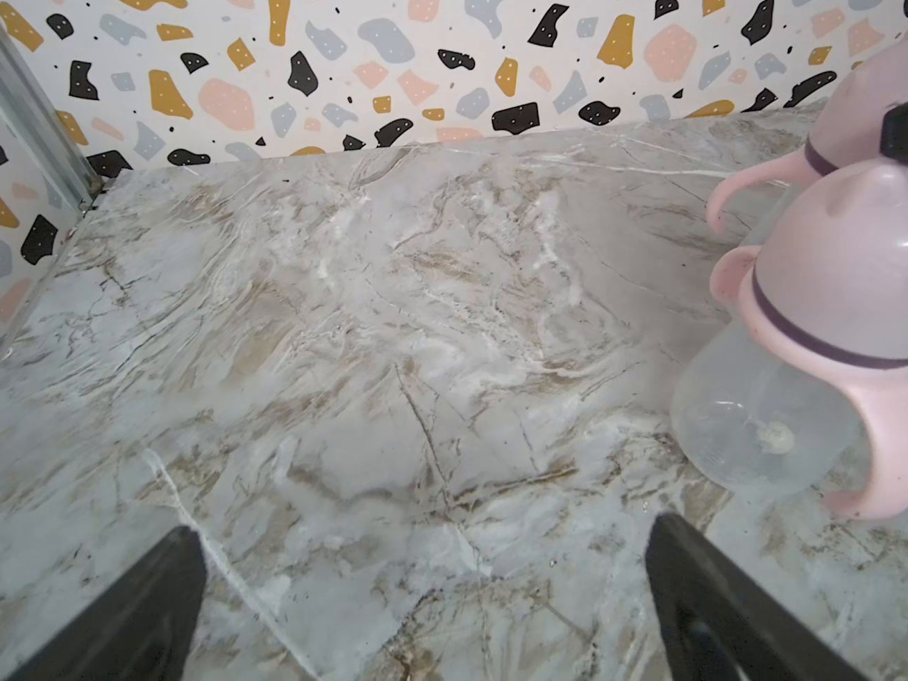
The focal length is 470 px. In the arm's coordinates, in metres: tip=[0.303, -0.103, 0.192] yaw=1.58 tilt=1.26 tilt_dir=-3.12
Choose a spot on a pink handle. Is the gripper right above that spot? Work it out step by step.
Pink handle: pixel (793, 170)
Where the gripper would land: below the image
Error right in the image ≈ 0.221 m
Error up in the image ≈ 0.206 m
Image right, in the arm's axes = (cos(yaw), sin(yaw)) = (cos(1.58), sin(1.58)) = (-0.009, 1.000)
Image up, in the arm's axes = (-sin(yaw), cos(yaw)) = (-1.000, -0.009)
Move = error right × image right + error up × image up = 0.221 × (-0.009, 1.000) + 0.206 × (-1.000, -0.009) = (-0.208, 0.219) m
Goal = tip + move = (0.303, -0.103) + (-0.208, 0.219) = (0.095, 0.116) m
Length of the move = √((-0.208)² + 0.219²) = 0.302 m
Lined up (within 0.02 m)? 0.302 ≥ 0.02, so no
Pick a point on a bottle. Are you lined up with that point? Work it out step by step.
Bottle: pixel (880, 266)
Where the gripper would land: below the image
Error right in the image ≈ 0.163 m
Error up in the image ≈ 0.088 m
Image right, in the arm's axes = (cos(yaw), sin(yaw)) = (cos(1.58), sin(1.58)) = (-0.009, 1.000)
Image up, in the arm's axes = (-sin(yaw), cos(yaw)) = (-1.000, -0.009)
Move = error right × image right + error up × image up = 0.163 × (-0.009, 1.000) + 0.088 × (-1.000, -0.009) = (-0.089, 0.162) m
Goal = tip + move = (0.303, -0.103) + (-0.089, 0.162) = (0.214, 0.059) m
Length of the move = √((-0.089)² + 0.162²) = 0.185 m
Lined up (within 0.02 m)? 0.185 ≥ 0.02, so no
